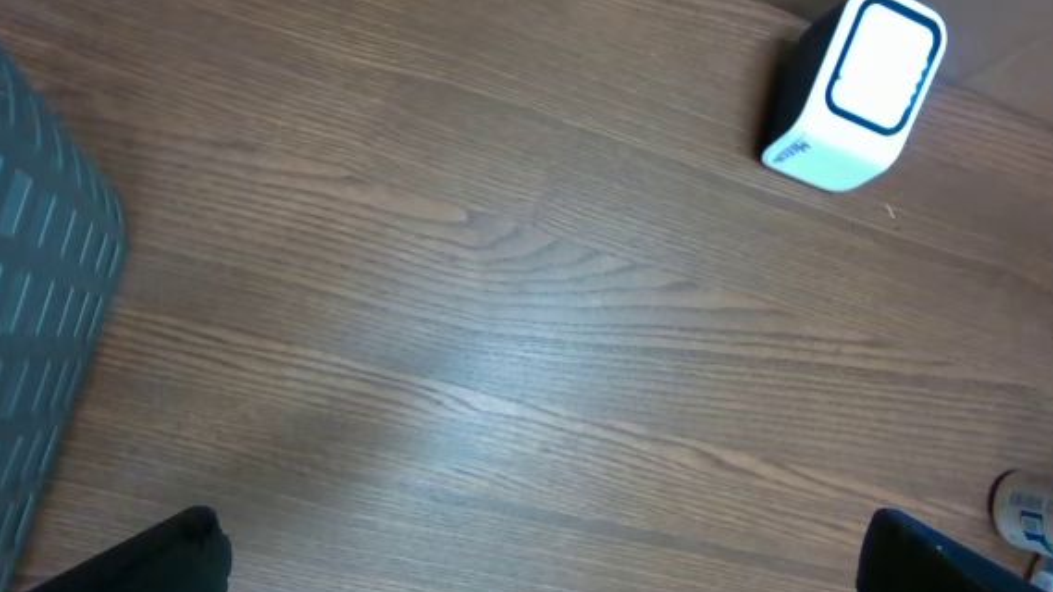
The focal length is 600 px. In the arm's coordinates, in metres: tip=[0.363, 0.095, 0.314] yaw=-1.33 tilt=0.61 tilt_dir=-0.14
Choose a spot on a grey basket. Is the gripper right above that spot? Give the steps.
Grey basket: at (26, 243)
Going straight down, the gripper lands at: (397, 427)
Gap right in the image ≈ -0.155 m
Gap up in the image ≈ 0.080 m
Image right, in the arm's axes = (cos(yaw), sin(yaw)) = (cos(-1.33), sin(-1.33)) = (0.238, -0.971)
Image up, in the arm's axes = (-sin(yaw), cos(yaw)) = (0.971, 0.238)
Move = gap right * image right + gap up * image up = -0.155 * (0.238, -0.971) + 0.080 * (0.971, 0.238) = (0.041, 0.170) m
Target = tip + move = (0.363, 0.095) + (0.041, 0.170) = (0.404, 0.265) m
Length of the move = sqrt(0.041^2 + 0.170^2) = 0.175 m
Lined up (within 0.02 m)? 0.175 >= 0.02, so no
